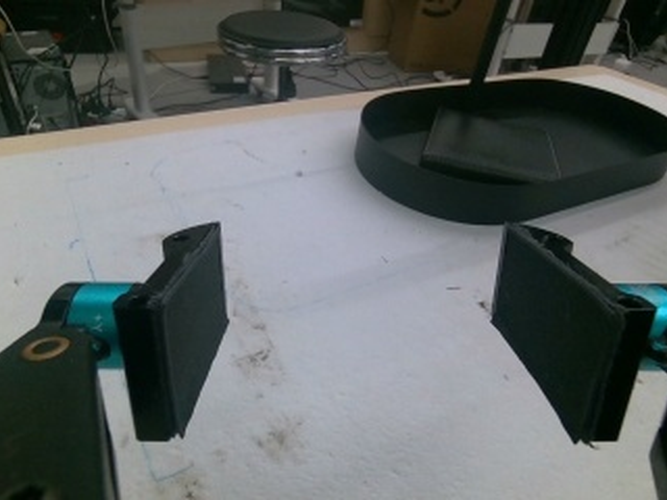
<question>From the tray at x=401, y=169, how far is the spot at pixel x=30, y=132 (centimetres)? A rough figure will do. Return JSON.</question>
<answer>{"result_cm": 138}</answer>
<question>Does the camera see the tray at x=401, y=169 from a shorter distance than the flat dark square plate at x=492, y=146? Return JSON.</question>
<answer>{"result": true}</answer>
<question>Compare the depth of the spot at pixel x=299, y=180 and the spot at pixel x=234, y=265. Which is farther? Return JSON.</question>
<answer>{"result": "spot at pixel x=299, y=180"}</answer>
